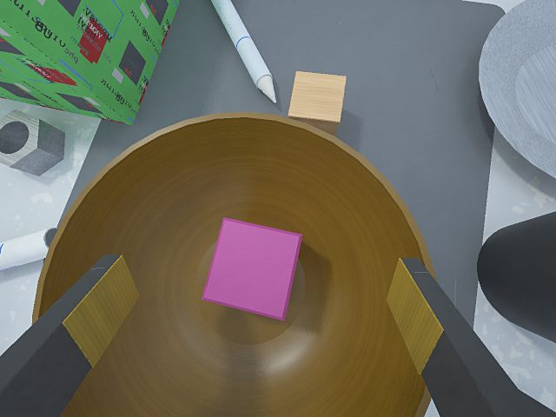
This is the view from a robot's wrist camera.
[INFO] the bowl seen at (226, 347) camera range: 15.1 cm
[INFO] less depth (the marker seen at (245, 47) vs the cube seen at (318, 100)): The cube
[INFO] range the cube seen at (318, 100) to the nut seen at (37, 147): 19.3 cm
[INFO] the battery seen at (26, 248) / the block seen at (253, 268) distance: 15.5 cm
